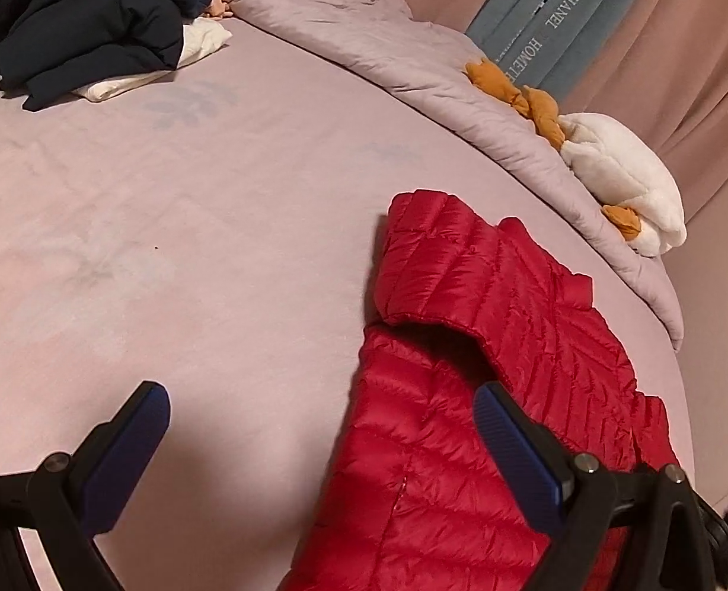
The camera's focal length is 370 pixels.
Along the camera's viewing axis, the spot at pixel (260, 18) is 55.3 cm out.
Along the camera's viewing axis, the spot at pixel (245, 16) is 55.7 cm out.
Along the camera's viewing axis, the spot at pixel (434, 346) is 29.3 cm out.
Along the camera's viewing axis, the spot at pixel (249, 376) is 22.9 cm out.
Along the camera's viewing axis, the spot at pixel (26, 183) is 20.1 cm out.
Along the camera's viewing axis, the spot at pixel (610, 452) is 33.3 cm out.
